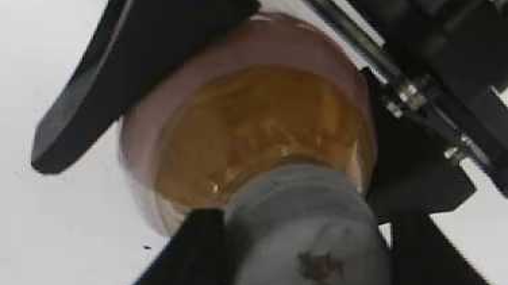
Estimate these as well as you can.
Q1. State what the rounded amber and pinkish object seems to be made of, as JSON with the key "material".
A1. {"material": "clear plastic or glass"}

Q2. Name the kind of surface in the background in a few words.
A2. A plain white surface

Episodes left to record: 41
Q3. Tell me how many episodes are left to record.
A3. There are 41 episodes left to record.

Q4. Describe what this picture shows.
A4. A close-up, slightly blurry view shows black gripper parts around a rounded, see-through object with amber and pinkish areas and a pale grey, rounded end, against a white background.

